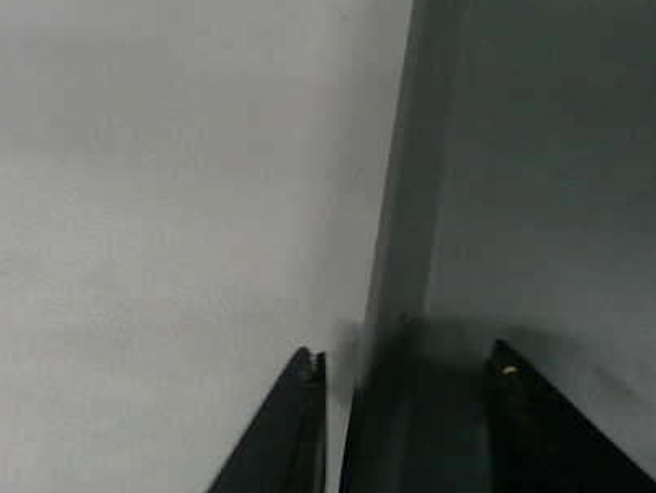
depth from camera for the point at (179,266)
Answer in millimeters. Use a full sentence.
The point at (179,266) appears at a camera distance of 118 mm.

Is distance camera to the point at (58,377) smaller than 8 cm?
no

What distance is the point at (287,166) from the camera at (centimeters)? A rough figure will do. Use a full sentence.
From where the picture was taken, the point at (287,166) is about 12 cm away.

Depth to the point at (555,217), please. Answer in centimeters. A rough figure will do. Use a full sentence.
Measured from the camera, the point at (555,217) is 11 cm away.

